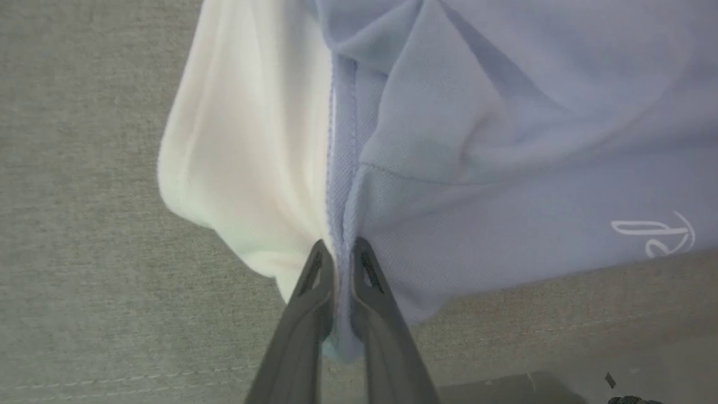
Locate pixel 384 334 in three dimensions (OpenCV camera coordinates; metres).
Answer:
(0.006, 0.029, 0.066)

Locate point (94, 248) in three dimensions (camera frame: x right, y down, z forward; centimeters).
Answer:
(-9.6, 1.7, 10.6)

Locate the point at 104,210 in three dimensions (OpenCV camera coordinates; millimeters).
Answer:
(-92, 3, 107)

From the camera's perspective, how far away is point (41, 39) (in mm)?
112

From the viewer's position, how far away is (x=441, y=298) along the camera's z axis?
0.12 m

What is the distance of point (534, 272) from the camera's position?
0.406 feet

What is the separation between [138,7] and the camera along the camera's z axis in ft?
0.39

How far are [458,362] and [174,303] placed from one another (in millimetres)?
121

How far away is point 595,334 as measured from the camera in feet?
0.47

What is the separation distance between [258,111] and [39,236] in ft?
0.30

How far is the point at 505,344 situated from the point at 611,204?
76 millimetres

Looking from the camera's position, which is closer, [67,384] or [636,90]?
[67,384]

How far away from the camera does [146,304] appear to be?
0.11 m

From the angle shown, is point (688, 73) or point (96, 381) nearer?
point (96, 381)

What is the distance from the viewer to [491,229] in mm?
122

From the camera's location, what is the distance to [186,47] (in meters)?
0.12

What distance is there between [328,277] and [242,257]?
0.04 m

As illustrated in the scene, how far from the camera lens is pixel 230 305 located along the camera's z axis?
11.2cm

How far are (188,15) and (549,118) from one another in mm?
148

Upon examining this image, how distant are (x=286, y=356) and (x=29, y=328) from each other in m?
0.12
